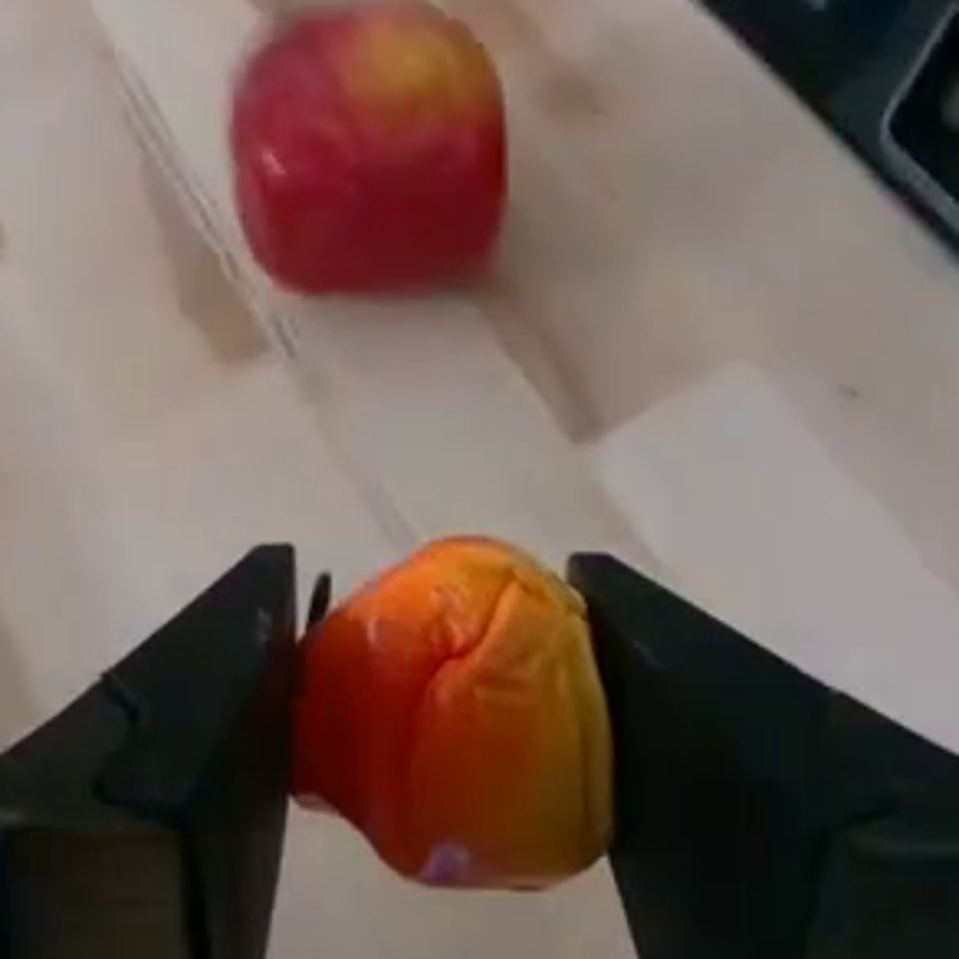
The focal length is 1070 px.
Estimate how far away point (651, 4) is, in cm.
27.4
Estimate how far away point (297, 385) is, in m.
0.244
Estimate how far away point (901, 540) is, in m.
0.209
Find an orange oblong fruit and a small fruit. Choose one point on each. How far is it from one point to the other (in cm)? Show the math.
Orange oblong fruit: at (451, 714), depth ~ 8.7 cm
Small fruit: at (366, 116), depth ~ 20.1 cm
Offset across the image ~ 8.3 cm
Depth offset = 20.1 - 8.7 = 11.4 cm
Total distance = sqrt(offset across the image**2 + depth offset**2) = sqrt(8.3**2 + 11.4**2) = 14.1 cm
